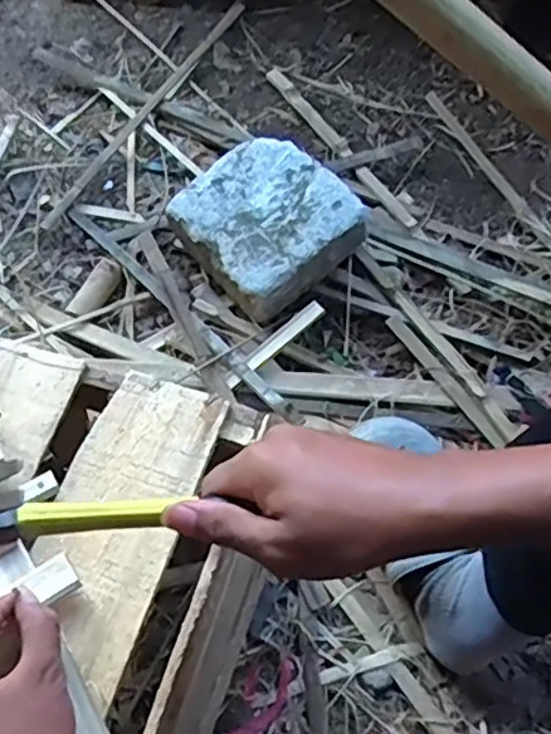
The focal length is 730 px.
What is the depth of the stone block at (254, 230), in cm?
98.7
